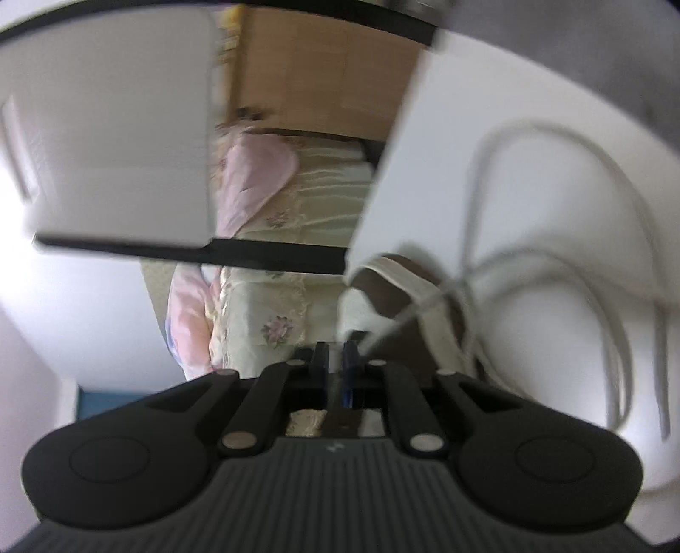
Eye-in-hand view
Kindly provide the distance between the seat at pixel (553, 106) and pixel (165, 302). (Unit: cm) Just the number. 196
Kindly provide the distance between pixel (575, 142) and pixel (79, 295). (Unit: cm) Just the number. 236
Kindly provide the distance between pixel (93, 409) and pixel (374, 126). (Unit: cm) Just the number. 359
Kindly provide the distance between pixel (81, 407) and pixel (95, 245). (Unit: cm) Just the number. 341
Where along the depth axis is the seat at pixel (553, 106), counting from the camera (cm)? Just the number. 12
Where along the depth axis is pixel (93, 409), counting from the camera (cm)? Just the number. 241
